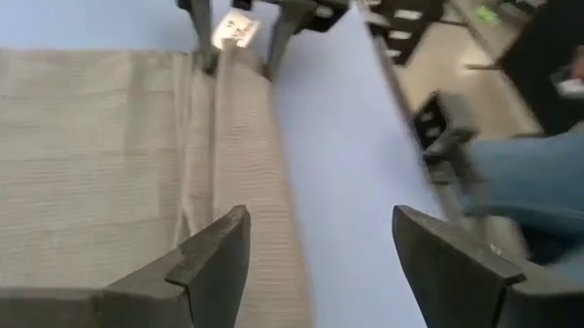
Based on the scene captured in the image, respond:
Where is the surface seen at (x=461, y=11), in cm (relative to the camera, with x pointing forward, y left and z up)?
(302.5, -162.0, 146.8)

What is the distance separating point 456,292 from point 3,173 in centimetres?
26.1

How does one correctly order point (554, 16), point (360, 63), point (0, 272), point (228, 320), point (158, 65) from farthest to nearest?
point (554, 16) → point (360, 63) → point (158, 65) → point (0, 272) → point (228, 320)

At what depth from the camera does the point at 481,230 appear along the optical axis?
251mm

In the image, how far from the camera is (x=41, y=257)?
176 mm

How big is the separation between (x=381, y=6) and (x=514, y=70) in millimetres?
1999

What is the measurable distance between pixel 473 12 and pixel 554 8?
1.37 metres

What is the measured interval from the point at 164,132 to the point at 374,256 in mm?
187

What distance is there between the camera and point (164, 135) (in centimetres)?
24.9

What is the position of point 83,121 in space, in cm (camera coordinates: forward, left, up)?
(23.9, 16.0, 3.2)

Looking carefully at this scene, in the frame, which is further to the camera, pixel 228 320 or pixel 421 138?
pixel 421 138

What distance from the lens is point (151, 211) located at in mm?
208

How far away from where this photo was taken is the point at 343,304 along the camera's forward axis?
19.8 centimetres

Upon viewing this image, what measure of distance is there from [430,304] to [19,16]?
405 millimetres

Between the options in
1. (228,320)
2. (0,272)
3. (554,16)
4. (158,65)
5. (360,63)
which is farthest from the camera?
(554,16)

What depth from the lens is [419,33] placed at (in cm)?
70.2

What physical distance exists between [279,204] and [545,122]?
2224mm

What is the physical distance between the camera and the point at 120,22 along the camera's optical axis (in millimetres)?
326

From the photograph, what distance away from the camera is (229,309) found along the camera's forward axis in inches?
3.25

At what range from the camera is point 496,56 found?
252.5 cm

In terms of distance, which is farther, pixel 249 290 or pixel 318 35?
pixel 318 35

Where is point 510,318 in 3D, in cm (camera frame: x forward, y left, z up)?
(5.6, -3.9, -2.8)
